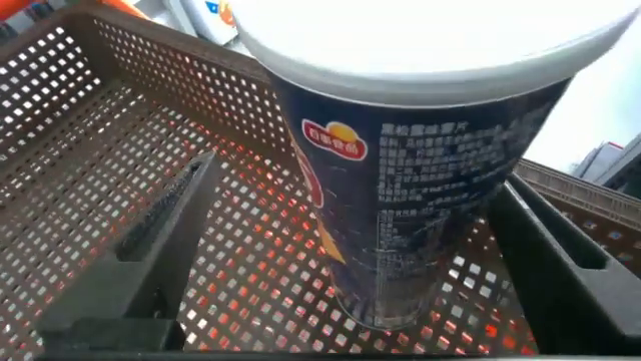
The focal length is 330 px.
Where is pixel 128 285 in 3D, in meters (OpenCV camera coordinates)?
(-0.042, 0.022, 0.071)

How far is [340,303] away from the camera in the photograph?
217mm

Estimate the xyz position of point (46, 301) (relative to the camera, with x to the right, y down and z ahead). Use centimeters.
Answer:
(-21.5, 9.1, 25.4)

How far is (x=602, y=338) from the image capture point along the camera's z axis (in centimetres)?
6.8

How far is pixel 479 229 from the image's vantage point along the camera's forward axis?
21.4 cm

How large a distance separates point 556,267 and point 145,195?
30.1cm

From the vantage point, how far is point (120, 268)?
7.5 cm

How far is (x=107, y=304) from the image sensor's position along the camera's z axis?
0.220 feet

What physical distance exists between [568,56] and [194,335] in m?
0.252

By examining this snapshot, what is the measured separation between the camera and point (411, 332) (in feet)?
0.697

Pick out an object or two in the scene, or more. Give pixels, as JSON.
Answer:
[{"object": "can", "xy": [421, 201]}]

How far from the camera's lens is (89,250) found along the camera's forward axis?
10.70 inches

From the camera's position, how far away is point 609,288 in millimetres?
73
